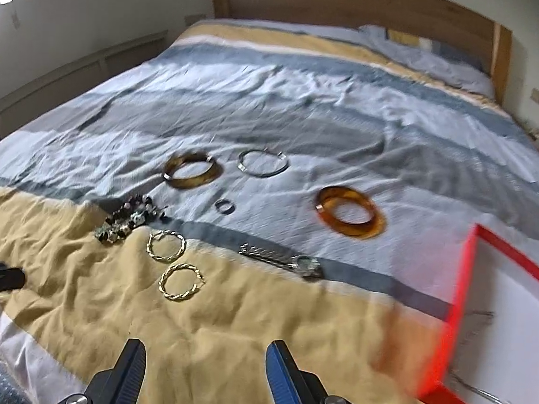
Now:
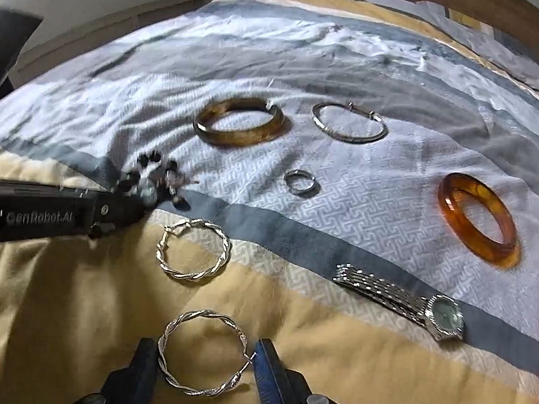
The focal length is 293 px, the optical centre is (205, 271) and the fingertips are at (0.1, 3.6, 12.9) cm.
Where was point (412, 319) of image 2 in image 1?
[285, 268]
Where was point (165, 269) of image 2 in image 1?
[152, 256]
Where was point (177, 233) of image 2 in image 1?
[157, 238]
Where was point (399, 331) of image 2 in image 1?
[276, 274]
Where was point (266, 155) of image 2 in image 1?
[205, 192]
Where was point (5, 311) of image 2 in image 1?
[55, 291]
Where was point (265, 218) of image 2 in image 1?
[203, 226]
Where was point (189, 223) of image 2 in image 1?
[163, 233]
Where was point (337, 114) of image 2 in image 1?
[255, 157]
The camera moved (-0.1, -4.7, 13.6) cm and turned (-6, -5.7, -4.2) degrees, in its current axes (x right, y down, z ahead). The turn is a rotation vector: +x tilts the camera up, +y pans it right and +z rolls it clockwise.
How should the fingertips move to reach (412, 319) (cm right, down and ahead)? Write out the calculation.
Same point in image 1: (285, 268)
Lens distortion: too large to triangulate
Depth by eye ≈ 11.2 cm
Right of the camera ≈ 9.8 cm
Down from the camera ≈ 2.3 cm
Offset = (right, down, depth) - fingertips = (9.8, 2.3, 11.2) - (0.1, 3.6, 12.9) = (9.7, -1.3, -1.7) cm
Between the fingers? no
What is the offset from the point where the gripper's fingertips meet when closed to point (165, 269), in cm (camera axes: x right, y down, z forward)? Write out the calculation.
Same point in image 1: (152, 256)
Lens distortion: small
With the camera's turn undone = (152, 256) rotated by (6, 5.7, 4.2) degrees = (184, 223)
Parallax in y = 223 - 269 = -46 px
Pixels from centre = 223 - 271 = -48 px
Depth = (focal length · move down - pixels from centre · move ahead) / parallax = (293 · (-4.7) - (-48) · 13.6) / (-46) = (-1377.1 - (-652.8)) / (-46) = -724.3 / (-46) = 15.7 cm
Right of the camera = (x - centre x) · depth / focal length = (165 - 205) · 15.7 / 293 = -2.1 cm
Down from the camera = (y - centre y) · depth / focal length = (269 - 271) · 15.7 / 293 = -0.1 cm
Offset = (right, down, depth) - fingertips = (-2.1, -0.1, 15.7) - (0.1, 3.6, 12.9) = (-2.2, -3.7, 2.8) cm
Between the fingers? no
